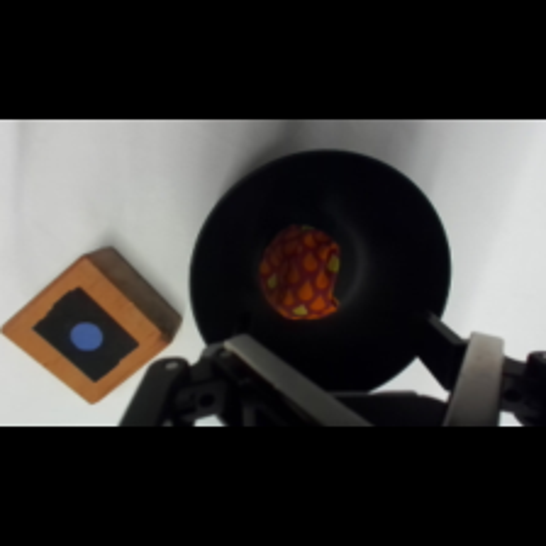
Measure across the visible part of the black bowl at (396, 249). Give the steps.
Physical size: about 17.0 cm
Edges: (209, 218), (442, 311)
Size in the image = sqrt((442 - 209)^2 + (311 - 218)^2) = 251 px
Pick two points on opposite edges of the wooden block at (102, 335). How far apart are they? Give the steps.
Physical size: about 8.4 cm
Edges: (52, 285), (137, 370)
Size in the image = sqrt((137 - 52)^2 + (370 - 285)^2) = 120 px
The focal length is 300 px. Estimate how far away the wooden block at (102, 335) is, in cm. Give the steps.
Depth = focal length * physical size / size in the image = 300 * 8.4 / 120 = 21.0 cm
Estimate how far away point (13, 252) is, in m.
0.233
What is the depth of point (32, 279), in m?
0.239
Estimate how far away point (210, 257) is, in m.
0.206
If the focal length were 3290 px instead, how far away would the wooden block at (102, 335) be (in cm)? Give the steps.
Depth = focal length * physical size / size in the image = 3290 * 8.4 / 120 = 230.3 cm
